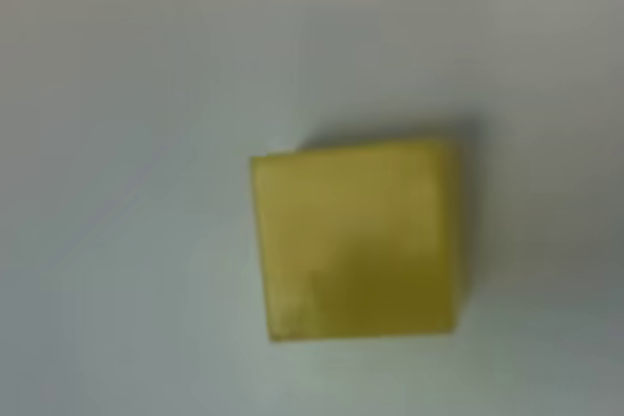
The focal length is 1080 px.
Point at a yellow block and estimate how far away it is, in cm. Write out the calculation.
Pixel: (358, 240)
Endpoints: (260, 245), (458, 235)
Size in pixels = √((458 - 260)² + (245 - 235)²) = 198 px
Physical size ≈ 4.5 cm
Depth = focal length · physical size / size in pixels = 1080 · 4.5 / 198 = 24.5 cm
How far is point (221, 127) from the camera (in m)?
0.288
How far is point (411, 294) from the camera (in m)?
0.237
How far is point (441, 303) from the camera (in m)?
0.236
